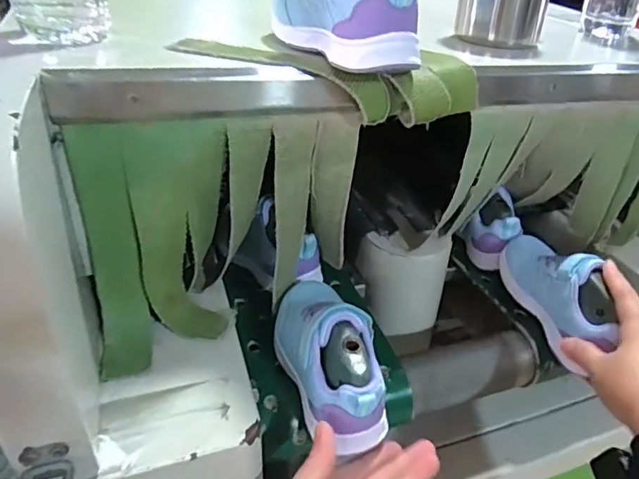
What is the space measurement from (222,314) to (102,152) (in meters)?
0.167

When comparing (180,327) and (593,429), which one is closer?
(180,327)

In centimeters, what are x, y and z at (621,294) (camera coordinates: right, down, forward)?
(26.6, 4.9, 43.0)

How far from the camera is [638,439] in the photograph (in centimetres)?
34.6

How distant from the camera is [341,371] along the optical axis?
1.286 feet

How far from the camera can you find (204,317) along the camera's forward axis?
45.1cm

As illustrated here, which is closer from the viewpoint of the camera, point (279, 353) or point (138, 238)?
point (138, 238)

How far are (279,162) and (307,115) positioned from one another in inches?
1.68

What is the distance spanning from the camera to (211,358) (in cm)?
41.3

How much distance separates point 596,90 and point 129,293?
455mm

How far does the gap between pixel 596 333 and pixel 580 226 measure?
0.179m

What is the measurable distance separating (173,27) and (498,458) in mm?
1527

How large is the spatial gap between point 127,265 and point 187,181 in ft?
0.260

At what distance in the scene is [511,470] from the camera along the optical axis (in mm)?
521

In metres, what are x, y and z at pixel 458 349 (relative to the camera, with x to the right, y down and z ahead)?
(0.141, 0.112, 0.511)

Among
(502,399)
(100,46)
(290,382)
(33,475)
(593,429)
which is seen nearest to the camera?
(33,475)

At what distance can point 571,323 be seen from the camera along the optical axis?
1.546 feet

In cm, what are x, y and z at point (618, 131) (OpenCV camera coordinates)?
(31.5, -11.4, 51.4)

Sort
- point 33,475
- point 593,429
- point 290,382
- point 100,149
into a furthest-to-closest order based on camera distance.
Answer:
point 593,429
point 290,382
point 100,149
point 33,475

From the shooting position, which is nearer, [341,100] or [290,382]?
[341,100]

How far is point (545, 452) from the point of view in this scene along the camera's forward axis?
1.720 feet

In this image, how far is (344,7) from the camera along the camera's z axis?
35.9 cm

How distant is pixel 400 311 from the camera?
1.904 ft
